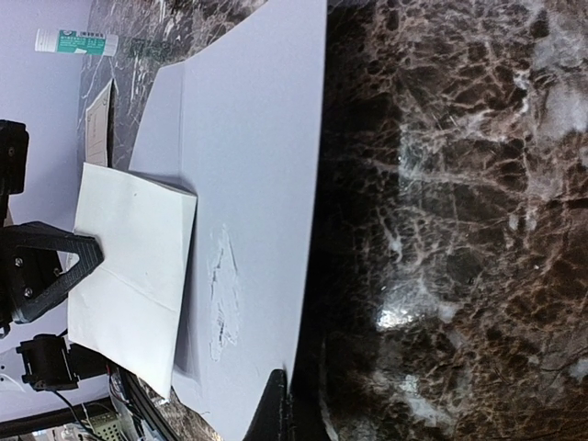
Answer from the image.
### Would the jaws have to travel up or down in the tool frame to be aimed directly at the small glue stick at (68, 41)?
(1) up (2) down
(1) up

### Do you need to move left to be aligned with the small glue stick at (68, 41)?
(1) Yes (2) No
(1) Yes

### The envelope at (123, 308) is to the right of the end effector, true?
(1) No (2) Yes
(1) No

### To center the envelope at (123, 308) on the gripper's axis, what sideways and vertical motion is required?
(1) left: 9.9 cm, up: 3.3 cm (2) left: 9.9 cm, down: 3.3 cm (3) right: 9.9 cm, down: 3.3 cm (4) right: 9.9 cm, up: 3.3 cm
(2) left: 9.9 cm, down: 3.3 cm

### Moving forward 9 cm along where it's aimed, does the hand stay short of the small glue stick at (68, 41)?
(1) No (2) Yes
(2) Yes

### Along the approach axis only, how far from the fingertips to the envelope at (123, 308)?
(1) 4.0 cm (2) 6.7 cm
(2) 6.7 cm

